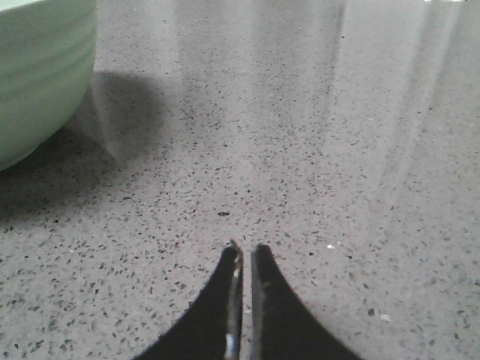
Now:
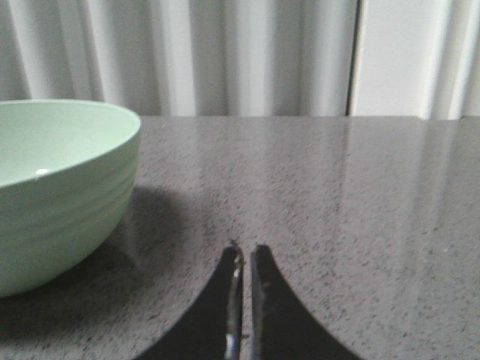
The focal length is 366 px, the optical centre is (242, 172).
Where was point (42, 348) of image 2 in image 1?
[5, 230]
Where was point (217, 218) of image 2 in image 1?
[197, 102]
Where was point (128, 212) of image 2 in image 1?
[97, 98]
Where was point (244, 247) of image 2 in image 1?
[226, 131]
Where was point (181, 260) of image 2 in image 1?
[156, 144]
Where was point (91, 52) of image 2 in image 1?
out of view
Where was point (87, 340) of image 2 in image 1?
[54, 222]
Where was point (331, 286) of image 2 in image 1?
[318, 166]
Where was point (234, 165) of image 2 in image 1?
[215, 49]
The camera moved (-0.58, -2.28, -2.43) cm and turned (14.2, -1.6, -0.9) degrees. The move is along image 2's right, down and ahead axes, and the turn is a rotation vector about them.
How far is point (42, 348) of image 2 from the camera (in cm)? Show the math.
Match in image 1: (5, 230)
Lens distortion: small
With the camera's turn undone = (5, 230) rotated by (-14.2, 1.6, 0.9) degrees = (1, 323)
Shift in x = 1 - 42 = -41 px
Pixels from centre = 1 - 242 = -241 px
Depth = (focal length * move right - pixels from centre * move ahead) / shift = (366 * (-0.58) - (-241) * (-2.43)) / (-41) = (-212.28 - 585.63) / (-41) = -797.91 / (-41) = 19.5 cm
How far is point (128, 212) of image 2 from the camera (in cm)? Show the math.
Match in image 1: (97, 98)
Lens distortion: small
With the camera's turn undone = (97, 98) rotated by (-14.2, 1.6, 0.9) degrees = (112, 188)
Shift in y = 188 - 212 = -24 px
Pixels from centre = 188 - 172 = 16 px
Depth = (focal length * move down - pixels from centre * move ahead) / shift = (366 * (-2.28) - 16 * (-2.43)) / (-24) = (-834.48 - (-38.88)) / (-24) = -795.6 / (-24) = 33.1 cm
